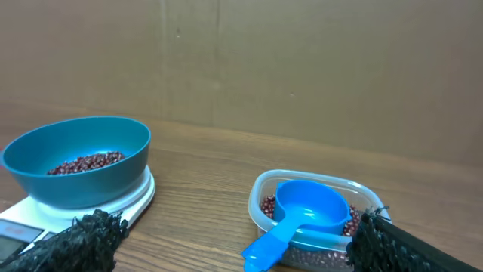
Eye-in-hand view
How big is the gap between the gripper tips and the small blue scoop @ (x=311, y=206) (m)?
0.26 m.
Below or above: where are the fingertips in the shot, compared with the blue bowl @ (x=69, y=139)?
Below.
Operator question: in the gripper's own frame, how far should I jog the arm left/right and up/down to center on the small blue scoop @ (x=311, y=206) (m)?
0.10 m to the right, 0.15 m down.
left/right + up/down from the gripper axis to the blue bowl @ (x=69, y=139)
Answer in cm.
26 cm to the left, 9 cm down.
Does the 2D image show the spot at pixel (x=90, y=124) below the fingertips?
No.
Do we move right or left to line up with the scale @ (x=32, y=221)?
Left.
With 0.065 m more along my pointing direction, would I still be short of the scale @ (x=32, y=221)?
Yes.
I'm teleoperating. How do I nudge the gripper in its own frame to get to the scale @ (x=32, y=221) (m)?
0.25 m to the left, 0.15 m down, 0.15 m forward.
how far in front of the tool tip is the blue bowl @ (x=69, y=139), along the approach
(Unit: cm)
27 cm.
